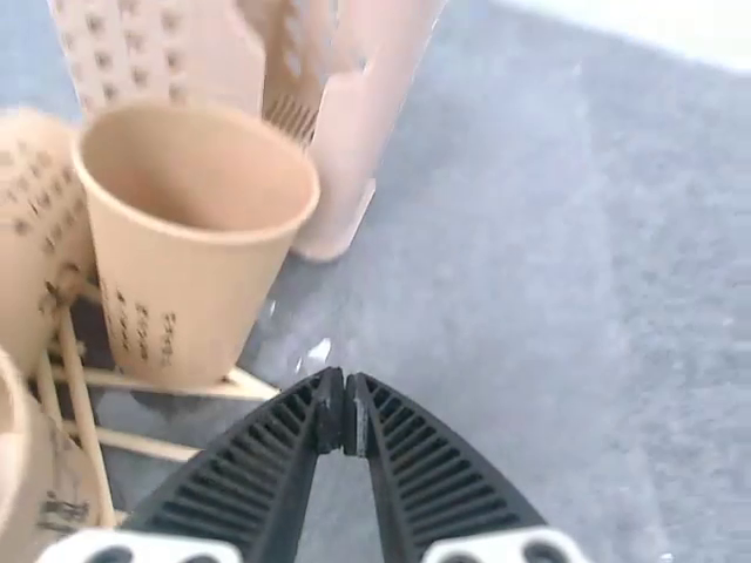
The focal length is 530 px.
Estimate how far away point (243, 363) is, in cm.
24.1
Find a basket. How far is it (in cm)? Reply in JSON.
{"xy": [212, 47], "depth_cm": 18.6}
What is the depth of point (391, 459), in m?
0.098
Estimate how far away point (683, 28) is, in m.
0.481
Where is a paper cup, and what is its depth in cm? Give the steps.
Location: (202, 192)
Edge pixels: (183, 106), (234, 362)
Size in pixels = √((234 - 183)² + (362 - 106)²) = 261 px
True size ≈ 10.1 cm
Distance = focal length · true size / size in pixels = 530 · 10.1 / 261 = 20.5 cm
